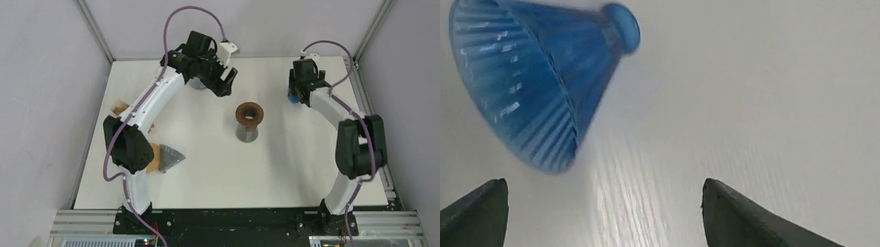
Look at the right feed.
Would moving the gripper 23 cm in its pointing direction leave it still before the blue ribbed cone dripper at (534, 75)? no
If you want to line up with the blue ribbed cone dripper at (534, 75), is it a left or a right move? left
